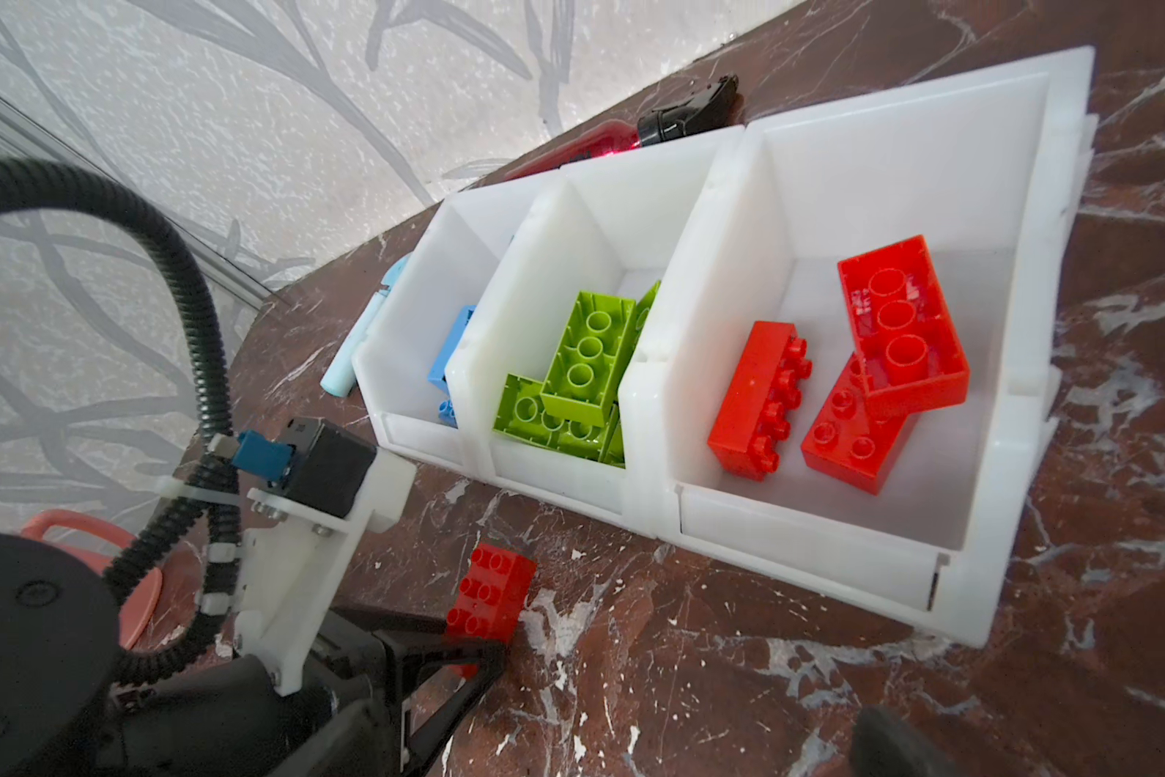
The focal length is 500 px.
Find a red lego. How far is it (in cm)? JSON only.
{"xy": [900, 319], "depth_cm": 19.3}
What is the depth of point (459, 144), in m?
0.58
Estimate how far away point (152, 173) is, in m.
0.66
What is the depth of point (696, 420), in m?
0.21
